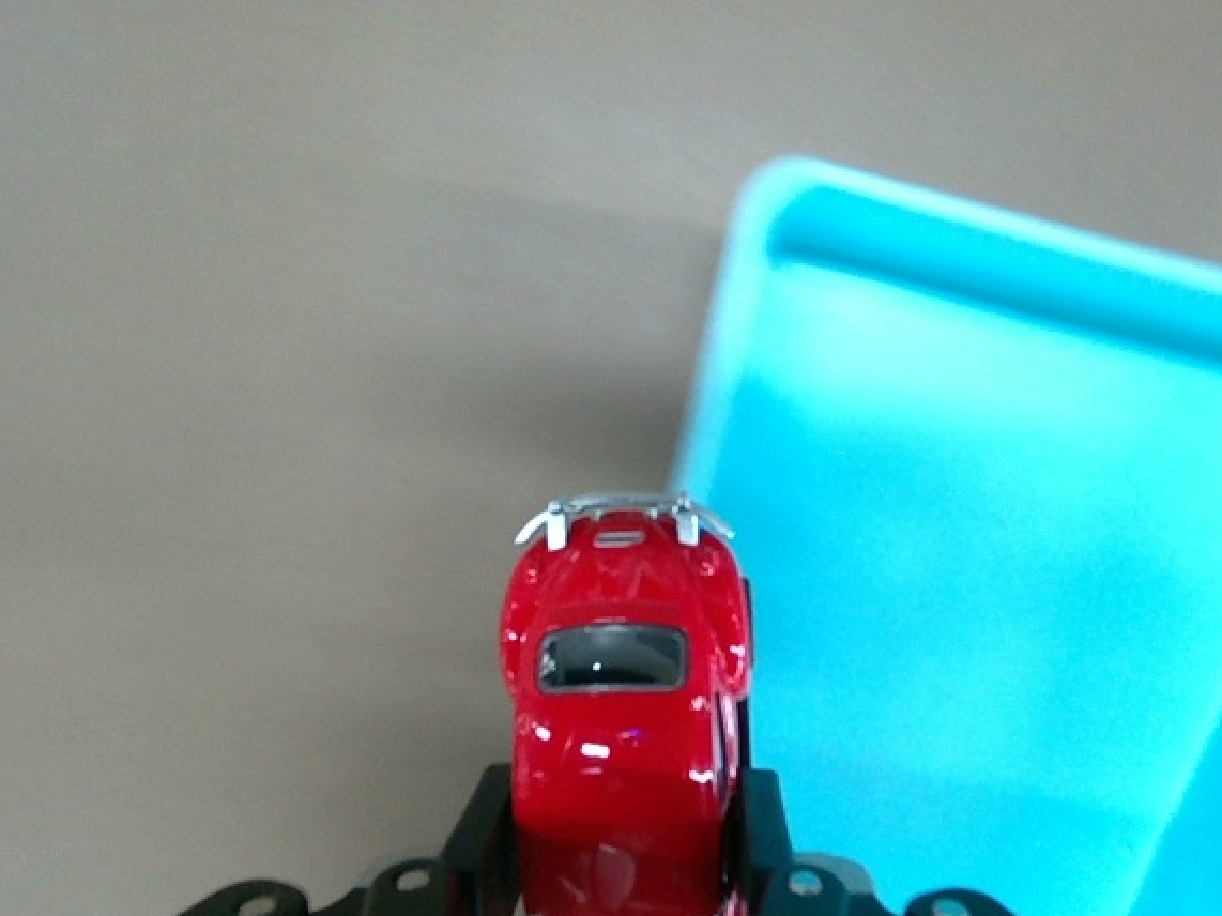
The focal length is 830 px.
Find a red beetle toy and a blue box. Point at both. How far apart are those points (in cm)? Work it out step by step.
Red beetle toy: at (625, 621), depth ≈ 13.3 cm
Blue box: at (1034, 469), depth ≈ 31.0 cm
Gap across the image ≈ 14.4 cm
Depth gap = 31.0 - 13.3 = 17.7 cm
Total distance = √(gap across the image² + depth gap²) = √(14.4² + 17.7²) = 22.8 cm
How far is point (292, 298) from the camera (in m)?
0.30
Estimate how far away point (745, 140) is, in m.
0.28
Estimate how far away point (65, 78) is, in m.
0.29
